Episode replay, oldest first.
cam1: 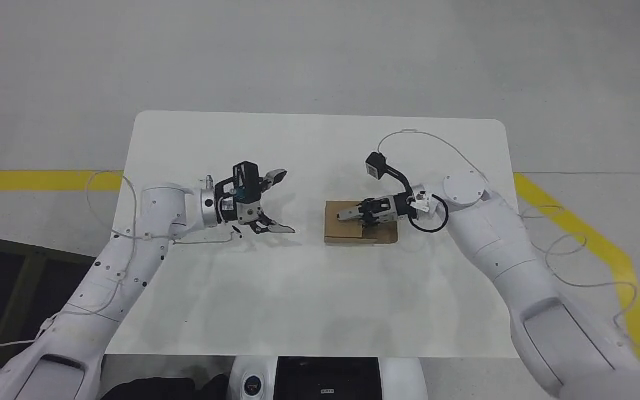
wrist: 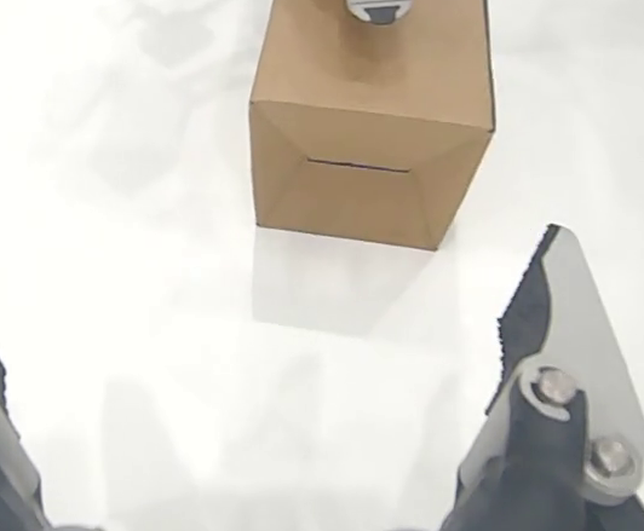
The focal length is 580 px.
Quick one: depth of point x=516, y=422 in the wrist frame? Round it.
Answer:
8 cm.
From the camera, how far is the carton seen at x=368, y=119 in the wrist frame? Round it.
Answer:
19 cm.
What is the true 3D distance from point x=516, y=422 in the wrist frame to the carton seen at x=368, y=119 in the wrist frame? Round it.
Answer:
13 cm.
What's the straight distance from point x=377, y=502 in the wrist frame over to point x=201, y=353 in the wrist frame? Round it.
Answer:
8 cm.
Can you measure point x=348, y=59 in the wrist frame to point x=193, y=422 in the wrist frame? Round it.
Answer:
14 cm.
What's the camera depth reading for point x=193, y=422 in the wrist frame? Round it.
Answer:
22 cm.
